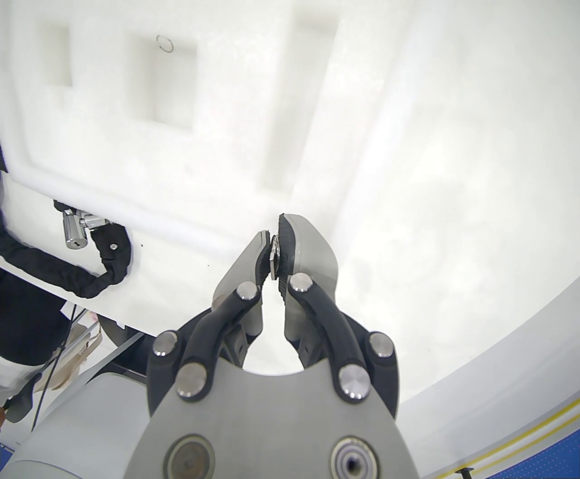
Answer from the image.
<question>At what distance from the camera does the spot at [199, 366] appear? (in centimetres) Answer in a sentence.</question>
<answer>The camera sees the spot at [199, 366] at a depth of 6.0 centimetres.</answer>
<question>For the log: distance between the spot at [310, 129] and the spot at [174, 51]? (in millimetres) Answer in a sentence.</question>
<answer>Taking depth into account, the spot at [310, 129] and the spot at [174, 51] are 121 millimetres apart.</answer>
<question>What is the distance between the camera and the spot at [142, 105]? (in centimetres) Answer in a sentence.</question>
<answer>The spot at [142, 105] lies at roughly 18.6 centimetres from the camera.</answer>
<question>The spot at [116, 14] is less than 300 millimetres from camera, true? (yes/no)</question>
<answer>yes</answer>
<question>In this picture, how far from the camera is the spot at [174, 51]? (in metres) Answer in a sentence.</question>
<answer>From where the picture was taken, the spot at [174, 51] is about 0.162 metres away.</answer>
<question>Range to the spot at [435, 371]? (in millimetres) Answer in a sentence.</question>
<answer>The distance between the lens and the spot at [435, 371] is 321 millimetres.</answer>
